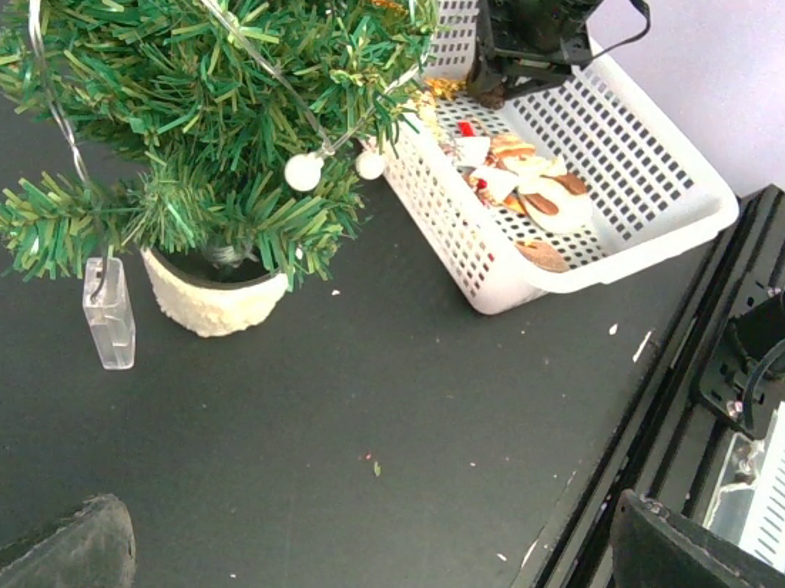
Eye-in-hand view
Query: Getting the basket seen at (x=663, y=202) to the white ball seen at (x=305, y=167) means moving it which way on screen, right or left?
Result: left
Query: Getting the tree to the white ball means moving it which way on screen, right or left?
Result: right
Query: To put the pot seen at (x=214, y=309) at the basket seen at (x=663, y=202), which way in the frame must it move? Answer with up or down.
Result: up
